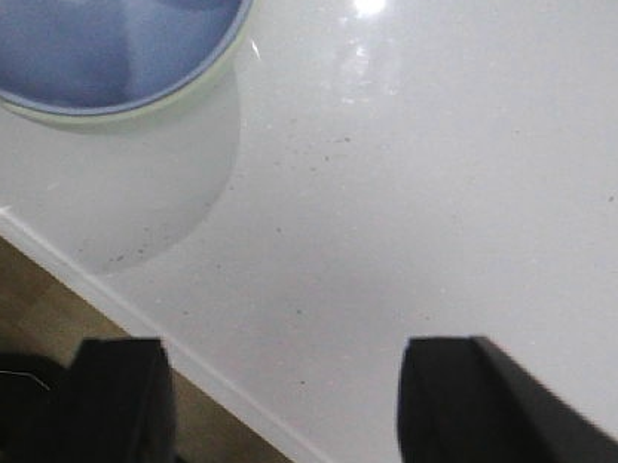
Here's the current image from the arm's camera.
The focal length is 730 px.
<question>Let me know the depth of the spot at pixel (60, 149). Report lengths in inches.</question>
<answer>Its depth is about 12.8 inches.</answer>
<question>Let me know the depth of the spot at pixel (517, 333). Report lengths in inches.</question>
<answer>Its depth is about 12.4 inches.</answer>
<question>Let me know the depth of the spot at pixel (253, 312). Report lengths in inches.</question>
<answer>Its depth is about 12.2 inches.</answer>
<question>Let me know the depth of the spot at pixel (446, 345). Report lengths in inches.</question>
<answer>Its depth is about 4.3 inches.</answer>
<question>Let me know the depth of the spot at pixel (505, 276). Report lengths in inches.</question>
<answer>Its depth is about 12.7 inches.</answer>
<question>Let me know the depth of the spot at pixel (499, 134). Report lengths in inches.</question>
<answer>Its depth is about 13.3 inches.</answer>
